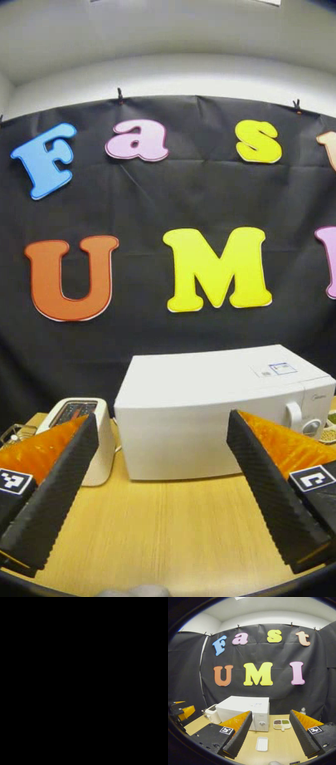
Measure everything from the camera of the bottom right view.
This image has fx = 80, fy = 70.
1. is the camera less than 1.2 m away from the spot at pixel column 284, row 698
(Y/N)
Y
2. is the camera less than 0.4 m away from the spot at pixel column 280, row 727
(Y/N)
N
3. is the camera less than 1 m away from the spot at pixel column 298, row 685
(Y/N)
Y
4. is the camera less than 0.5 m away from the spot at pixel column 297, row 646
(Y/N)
N
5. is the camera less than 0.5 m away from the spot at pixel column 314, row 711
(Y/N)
N
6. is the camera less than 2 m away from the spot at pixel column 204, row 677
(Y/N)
Y
